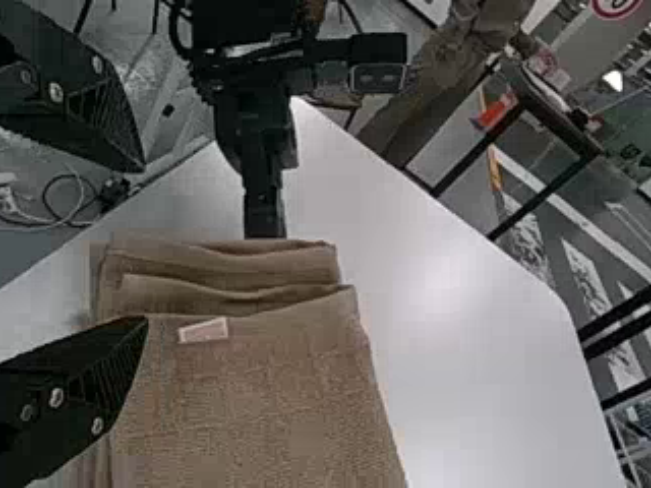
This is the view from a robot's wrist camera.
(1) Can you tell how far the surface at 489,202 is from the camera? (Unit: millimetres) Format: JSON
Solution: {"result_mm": 3903}
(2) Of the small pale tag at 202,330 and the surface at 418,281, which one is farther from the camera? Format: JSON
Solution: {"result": "surface at 418,281"}
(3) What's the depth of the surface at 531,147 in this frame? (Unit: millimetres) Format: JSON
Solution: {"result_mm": 5874}
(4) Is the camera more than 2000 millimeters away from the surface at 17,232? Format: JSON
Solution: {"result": false}
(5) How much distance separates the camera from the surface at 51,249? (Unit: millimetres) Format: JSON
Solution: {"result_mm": 1216}
